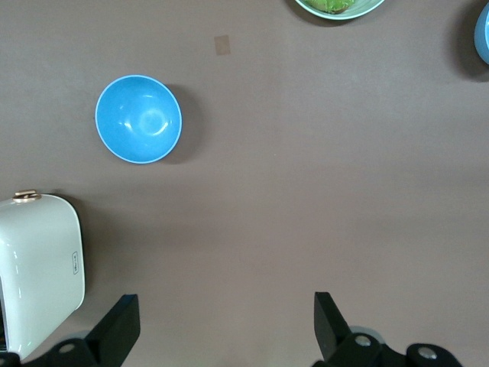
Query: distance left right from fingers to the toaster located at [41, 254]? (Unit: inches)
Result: left 11.9 inches
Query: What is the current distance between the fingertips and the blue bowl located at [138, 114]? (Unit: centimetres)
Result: 42.1 centimetres
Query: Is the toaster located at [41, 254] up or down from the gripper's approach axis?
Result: down
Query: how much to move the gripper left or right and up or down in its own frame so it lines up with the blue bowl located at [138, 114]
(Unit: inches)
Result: left 6.8 inches / up 6.1 inches
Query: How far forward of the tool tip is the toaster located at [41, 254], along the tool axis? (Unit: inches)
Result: 10.9 inches
